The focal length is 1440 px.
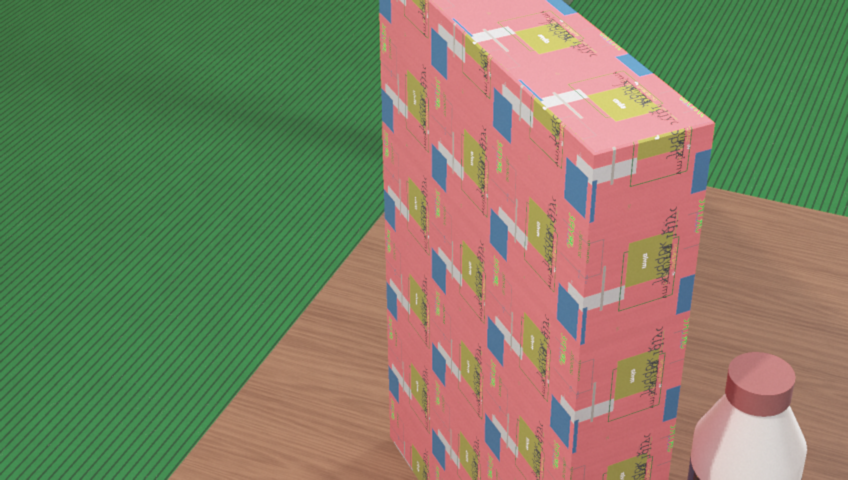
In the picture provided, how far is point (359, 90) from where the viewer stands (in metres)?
2.87

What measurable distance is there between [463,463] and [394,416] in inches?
3.69

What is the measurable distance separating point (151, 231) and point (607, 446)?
1.95 metres

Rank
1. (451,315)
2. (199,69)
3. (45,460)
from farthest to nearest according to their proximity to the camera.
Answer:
(199,69), (45,460), (451,315)

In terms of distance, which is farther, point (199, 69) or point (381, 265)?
point (199, 69)

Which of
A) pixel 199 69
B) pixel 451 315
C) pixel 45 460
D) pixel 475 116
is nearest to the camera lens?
pixel 475 116

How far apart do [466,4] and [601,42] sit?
0.06 meters

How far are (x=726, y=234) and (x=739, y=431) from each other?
13.62 inches

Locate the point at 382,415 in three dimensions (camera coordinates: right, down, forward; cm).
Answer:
(-2.4, 10.2, 83.6)

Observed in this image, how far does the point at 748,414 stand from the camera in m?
0.65

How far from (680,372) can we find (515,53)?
5.86 inches

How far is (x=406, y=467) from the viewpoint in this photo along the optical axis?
801mm

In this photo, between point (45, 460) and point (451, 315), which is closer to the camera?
point (451, 315)

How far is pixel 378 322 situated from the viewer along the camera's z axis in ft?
2.98

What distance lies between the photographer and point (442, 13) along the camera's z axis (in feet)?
1.97

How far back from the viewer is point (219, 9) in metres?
3.17

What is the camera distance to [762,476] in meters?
0.66

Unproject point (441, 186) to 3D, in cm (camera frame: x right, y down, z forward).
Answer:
(0.8, -2.4, 65.0)

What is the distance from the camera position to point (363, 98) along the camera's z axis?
284.1 centimetres

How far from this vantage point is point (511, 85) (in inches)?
21.89

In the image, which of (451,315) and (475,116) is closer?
(475,116)

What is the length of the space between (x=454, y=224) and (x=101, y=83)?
7.758ft

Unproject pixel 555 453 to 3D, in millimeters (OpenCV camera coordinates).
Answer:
(56, 90, 608)
